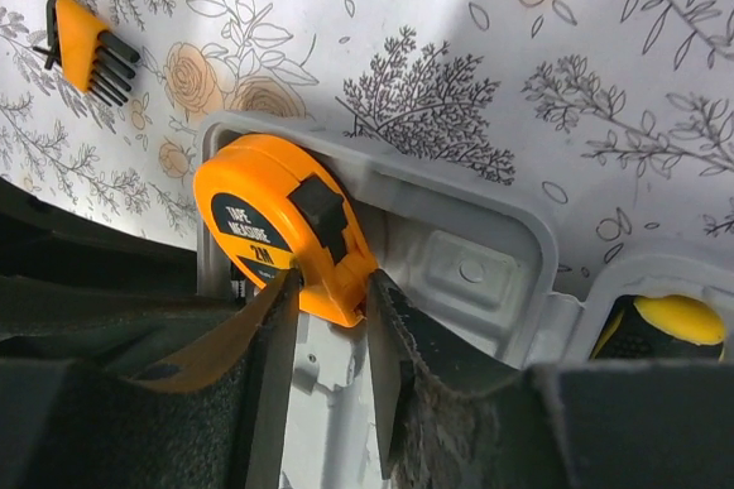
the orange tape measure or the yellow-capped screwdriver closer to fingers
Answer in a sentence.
The closer one is the orange tape measure.

